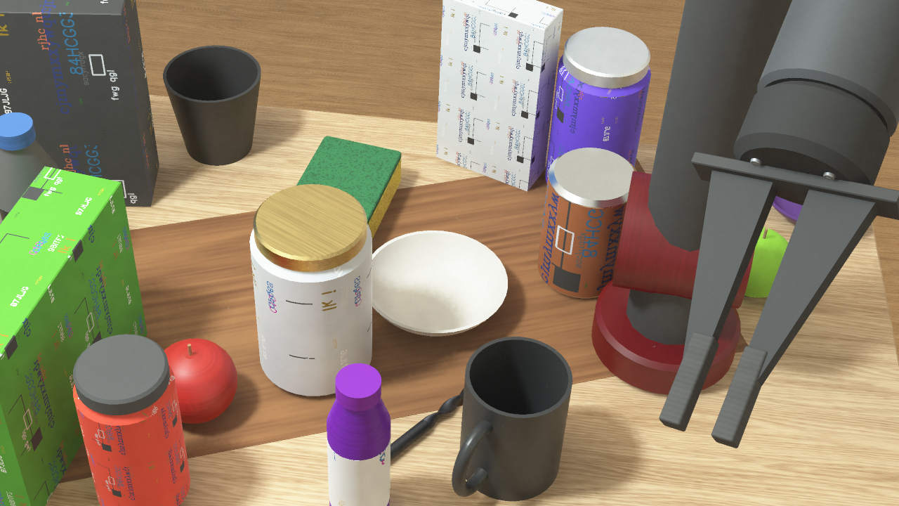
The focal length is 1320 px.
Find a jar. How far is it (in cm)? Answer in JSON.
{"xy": [312, 287], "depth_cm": 93.7}
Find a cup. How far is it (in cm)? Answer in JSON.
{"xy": [218, 120], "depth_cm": 117.6}
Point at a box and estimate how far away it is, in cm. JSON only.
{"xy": [497, 86], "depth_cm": 115.3}
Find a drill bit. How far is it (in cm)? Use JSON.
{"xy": [423, 426], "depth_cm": 99.8}
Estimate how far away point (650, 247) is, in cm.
96.3
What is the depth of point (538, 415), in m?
0.90
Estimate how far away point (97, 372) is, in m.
0.86
